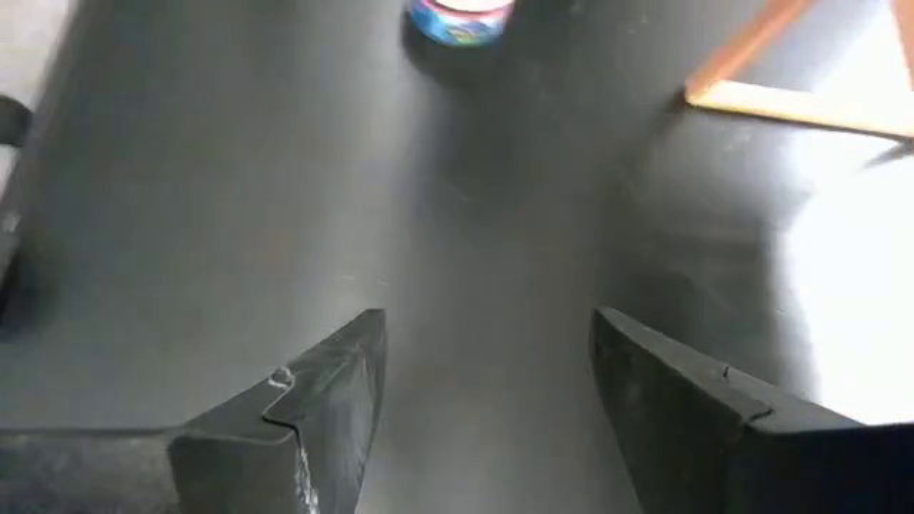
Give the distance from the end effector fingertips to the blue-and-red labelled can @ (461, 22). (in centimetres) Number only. 28.1
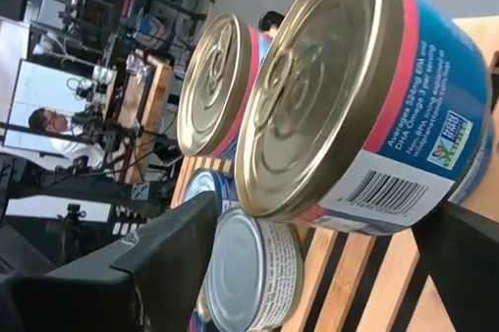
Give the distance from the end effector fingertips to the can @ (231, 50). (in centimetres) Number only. 10.7
